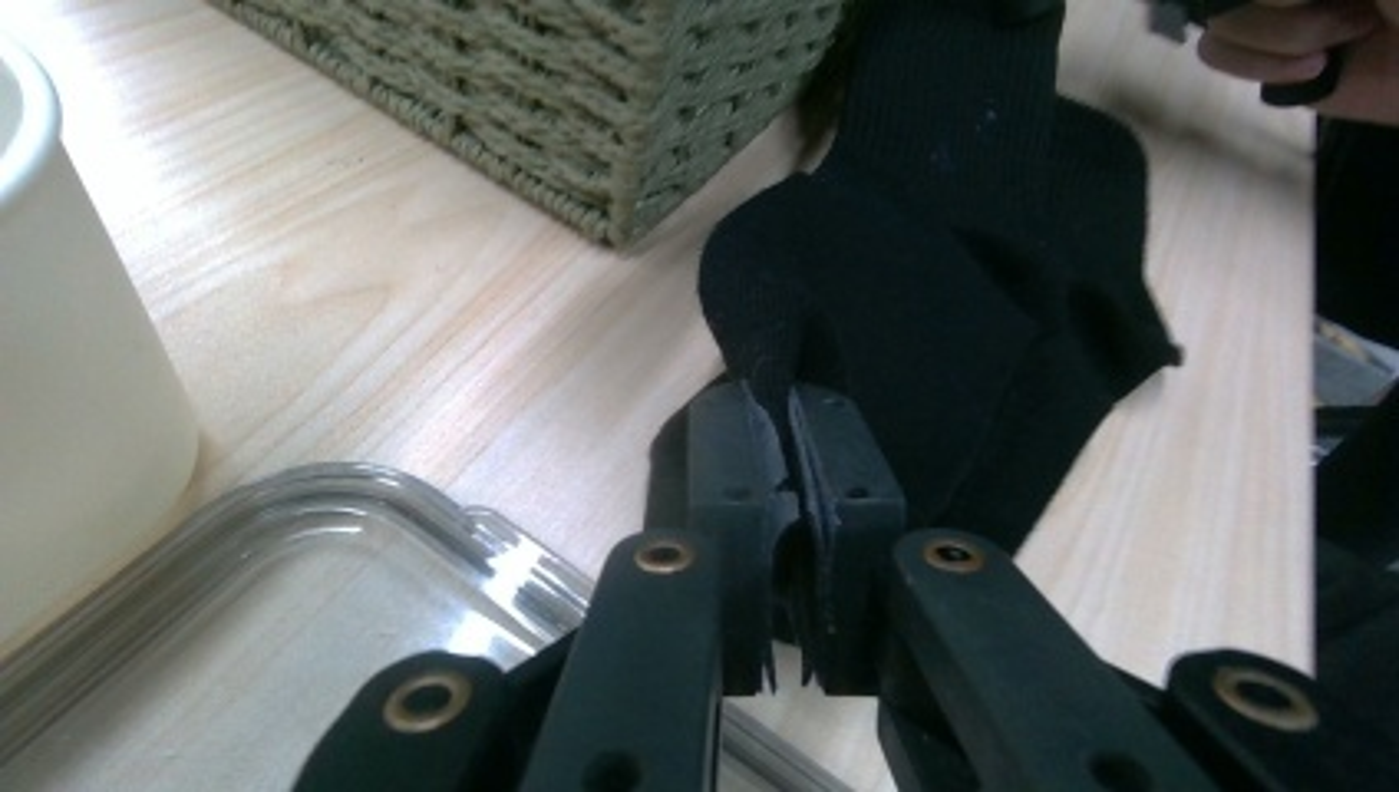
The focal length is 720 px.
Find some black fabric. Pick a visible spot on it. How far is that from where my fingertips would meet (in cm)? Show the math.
Where the fingertips would meet: pixel (766, 437), depth ≈ 11.2 cm
Black fabric: pixel (918, 282), depth ≈ 19.5 cm
Forward = object depth - fingertip depth = 19.5 - 11.2 = 8.3 cm
Right of the fingertips ≈ 5.0 cm
Down from the fingertips ≈ -3.7 cm
Straight-line distance = sqrt(forward^2 + right^2 + down^2) = sqrt(8.3^2 + 5.0^2 + (-3.7)^2) = 10.4 cm
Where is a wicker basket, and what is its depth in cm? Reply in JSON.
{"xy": [595, 97], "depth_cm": 16.4}
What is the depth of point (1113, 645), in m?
0.163
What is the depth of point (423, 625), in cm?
13.1
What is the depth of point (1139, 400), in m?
0.212
